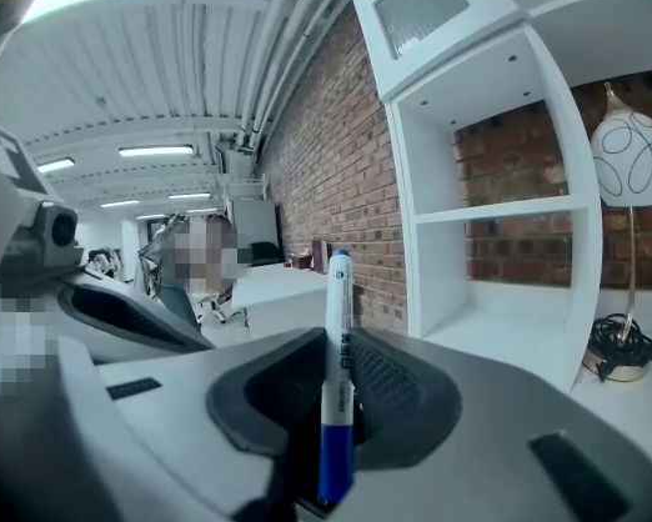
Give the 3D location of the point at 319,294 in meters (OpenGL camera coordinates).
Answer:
(-0.034, -0.161, -0.915)

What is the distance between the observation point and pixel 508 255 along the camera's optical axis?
1.204 feet

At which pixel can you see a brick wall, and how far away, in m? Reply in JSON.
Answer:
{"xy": [344, 149], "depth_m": 0.915}

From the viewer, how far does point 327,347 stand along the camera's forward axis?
0.368ft

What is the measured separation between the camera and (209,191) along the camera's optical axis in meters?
3.90

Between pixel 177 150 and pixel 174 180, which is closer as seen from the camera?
pixel 177 150

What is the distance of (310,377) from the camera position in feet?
0.32

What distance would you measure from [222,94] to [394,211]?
2.61 m

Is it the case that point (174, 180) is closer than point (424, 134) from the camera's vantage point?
No

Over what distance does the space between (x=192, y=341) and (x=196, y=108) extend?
3.12 meters

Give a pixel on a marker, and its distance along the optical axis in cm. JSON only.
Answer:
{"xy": [337, 344], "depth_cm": 11.2}

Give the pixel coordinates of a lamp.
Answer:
[630,161]

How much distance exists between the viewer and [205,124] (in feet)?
6.59

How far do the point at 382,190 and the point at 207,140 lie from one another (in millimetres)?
3434

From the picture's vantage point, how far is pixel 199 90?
1456 mm

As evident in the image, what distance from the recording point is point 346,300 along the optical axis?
0.12 m

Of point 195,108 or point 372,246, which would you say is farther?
point 195,108

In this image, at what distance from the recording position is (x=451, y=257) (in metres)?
0.37

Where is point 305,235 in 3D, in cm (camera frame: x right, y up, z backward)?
(-17.8, 21.6, -158.9)

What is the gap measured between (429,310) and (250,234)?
2.05 m
